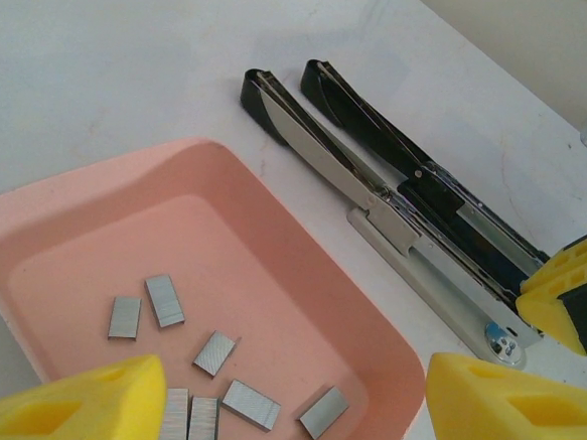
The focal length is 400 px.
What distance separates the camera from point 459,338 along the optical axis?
10.21 inches

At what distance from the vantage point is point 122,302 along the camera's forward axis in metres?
0.19

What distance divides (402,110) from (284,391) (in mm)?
323

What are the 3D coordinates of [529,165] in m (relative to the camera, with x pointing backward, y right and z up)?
(-0.449, 0.267, 0.062)

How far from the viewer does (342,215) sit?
29.0 centimetres

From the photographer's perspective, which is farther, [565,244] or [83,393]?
[565,244]

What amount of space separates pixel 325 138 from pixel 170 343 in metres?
0.18

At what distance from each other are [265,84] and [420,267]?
17.9 centimetres

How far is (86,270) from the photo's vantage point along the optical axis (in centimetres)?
19.6

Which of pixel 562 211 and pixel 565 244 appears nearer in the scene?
pixel 565 244

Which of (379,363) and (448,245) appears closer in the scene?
(379,363)

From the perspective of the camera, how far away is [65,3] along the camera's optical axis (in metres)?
0.32

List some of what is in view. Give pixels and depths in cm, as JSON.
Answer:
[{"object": "salmon-pink tray", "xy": [88, 182], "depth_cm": 18.8}]

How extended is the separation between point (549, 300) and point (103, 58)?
13.30 inches

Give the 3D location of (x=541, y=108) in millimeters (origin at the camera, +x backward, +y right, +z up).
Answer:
(-573, 358, 161)

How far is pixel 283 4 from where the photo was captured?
18.51 inches

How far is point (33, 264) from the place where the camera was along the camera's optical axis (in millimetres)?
189

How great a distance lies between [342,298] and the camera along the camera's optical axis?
0.20 meters
